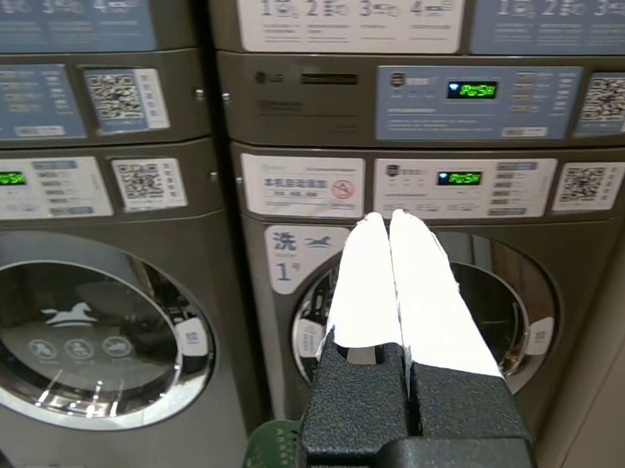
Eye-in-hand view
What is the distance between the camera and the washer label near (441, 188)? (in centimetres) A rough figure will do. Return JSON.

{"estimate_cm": 69}

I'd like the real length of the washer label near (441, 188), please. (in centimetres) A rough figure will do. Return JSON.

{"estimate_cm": 28}

